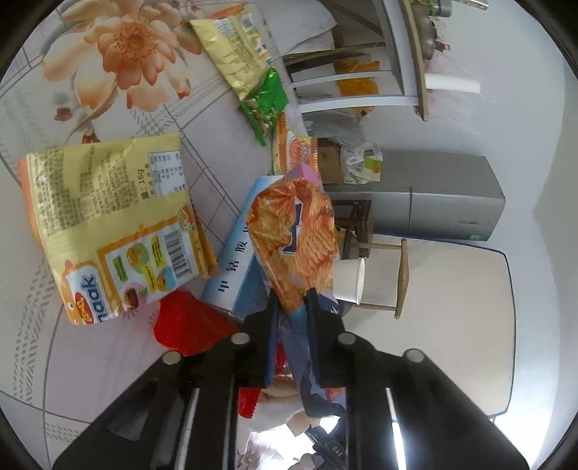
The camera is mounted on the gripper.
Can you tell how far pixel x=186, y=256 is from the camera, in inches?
4.6 inches.
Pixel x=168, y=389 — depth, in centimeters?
5.2 centimeters.
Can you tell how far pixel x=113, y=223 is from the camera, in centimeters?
7.4 centimeters.
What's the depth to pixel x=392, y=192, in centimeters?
155.0 centimeters.
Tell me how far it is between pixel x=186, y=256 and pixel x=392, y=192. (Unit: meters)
1.713 meters.
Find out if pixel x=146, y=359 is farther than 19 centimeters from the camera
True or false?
False.
